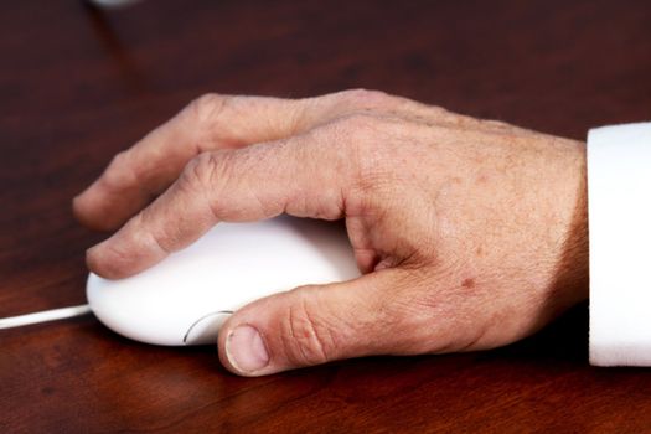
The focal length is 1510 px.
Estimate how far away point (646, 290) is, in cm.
51.2
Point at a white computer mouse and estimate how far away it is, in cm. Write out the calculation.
Location: (221, 278)
Endpoints: (99, 318), (347, 238)
Size in the image = sqrt((347 - 99)**2 + (318 - 238)**2) = 261 px
Actual size ~ 9.4 cm
Distance = focal length * actual size / size in the image = 1510 * 9.4 / 261 = 54.4 cm
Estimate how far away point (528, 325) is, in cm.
53.8
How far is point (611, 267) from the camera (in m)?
0.51
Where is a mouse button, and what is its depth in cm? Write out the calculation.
Location: (206, 329)
Endpoints: (185, 344), (231, 311)
Size in the image = sqrt((231 - 185)**2 + (344 - 311)**2) = 57 px
Actual size ~ 2.0 cm
Distance = focal length * actual size / size in the image = 1510 * 2.0 / 57 = 53.0 cm
